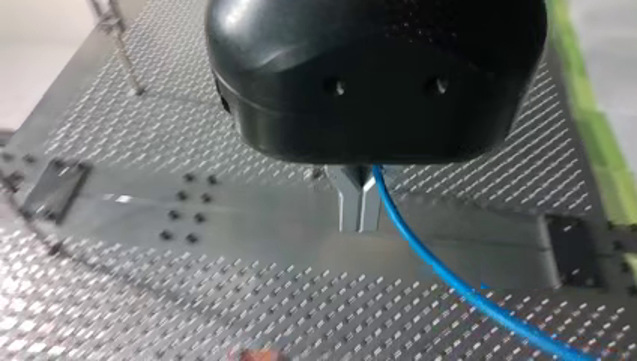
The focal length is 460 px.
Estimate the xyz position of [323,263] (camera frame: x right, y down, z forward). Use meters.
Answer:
(0.002, 0.083, 0.517)

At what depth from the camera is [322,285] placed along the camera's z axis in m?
0.499

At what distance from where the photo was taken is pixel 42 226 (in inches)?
21.11

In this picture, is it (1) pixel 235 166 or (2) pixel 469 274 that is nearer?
(2) pixel 469 274

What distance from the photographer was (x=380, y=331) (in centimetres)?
46.9

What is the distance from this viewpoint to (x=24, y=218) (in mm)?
467

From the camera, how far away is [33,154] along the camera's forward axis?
0.607 meters

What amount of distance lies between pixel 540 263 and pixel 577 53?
45.9 cm

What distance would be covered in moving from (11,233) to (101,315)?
0.164 metres

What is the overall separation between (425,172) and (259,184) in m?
0.221

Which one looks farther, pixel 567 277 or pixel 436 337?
pixel 567 277

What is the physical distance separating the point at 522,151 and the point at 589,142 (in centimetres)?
10.5

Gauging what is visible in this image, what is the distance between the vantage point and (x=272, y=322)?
0.471 meters

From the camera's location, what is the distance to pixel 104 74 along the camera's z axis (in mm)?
715

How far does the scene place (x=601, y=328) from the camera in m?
0.480

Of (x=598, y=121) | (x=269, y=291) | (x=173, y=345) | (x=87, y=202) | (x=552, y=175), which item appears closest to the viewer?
(x=173, y=345)

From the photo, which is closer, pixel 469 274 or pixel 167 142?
pixel 469 274

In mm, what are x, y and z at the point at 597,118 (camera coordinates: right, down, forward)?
(412, -109, 688)

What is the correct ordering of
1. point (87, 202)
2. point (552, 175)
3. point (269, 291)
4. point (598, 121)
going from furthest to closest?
1. point (598, 121)
2. point (552, 175)
3. point (87, 202)
4. point (269, 291)

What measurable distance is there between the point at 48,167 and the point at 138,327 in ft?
0.869

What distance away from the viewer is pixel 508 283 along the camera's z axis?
507mm

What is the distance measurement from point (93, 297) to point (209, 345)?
0.454 feet

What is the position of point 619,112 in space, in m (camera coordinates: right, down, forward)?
(0.455, -0.120, 0.701)
